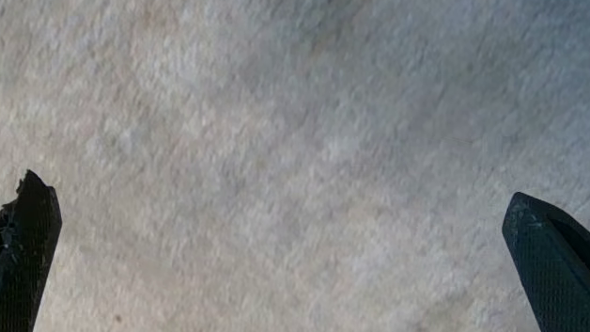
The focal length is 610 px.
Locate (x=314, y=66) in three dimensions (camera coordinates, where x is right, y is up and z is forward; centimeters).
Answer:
(0.7, 3.7, 24.4)

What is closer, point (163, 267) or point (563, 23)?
point (563, 23)

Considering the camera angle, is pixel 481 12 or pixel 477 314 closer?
pixel 481 12

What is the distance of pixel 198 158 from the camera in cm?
26.6

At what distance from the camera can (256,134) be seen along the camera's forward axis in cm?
26.1

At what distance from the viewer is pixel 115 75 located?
0.799 ft

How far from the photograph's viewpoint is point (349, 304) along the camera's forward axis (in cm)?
32.1

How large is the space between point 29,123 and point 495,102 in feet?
0.629

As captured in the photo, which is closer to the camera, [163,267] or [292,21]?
[292,21]

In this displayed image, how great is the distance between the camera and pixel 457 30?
0.239 meters

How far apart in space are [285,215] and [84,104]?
0.335 ft

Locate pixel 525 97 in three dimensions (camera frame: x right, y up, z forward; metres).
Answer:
(0.090, 0.026, 0.255)

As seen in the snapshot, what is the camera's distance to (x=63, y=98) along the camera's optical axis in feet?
0.813

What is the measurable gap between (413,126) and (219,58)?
8.4 cm

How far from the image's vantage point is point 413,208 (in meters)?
0.286

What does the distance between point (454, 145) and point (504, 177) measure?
2.9cm

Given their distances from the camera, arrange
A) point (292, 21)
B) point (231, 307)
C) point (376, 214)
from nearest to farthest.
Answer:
point (292, 21), point (376, 214), point (231, 307)

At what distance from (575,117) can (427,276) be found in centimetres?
10.0

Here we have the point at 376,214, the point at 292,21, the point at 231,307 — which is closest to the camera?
the point at 292,21

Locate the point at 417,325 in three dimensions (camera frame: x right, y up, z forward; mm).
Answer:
(66, -87, 332)

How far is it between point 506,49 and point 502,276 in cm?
12.2

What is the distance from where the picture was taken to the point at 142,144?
10.31 inches

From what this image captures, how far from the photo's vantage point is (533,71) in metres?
0.249
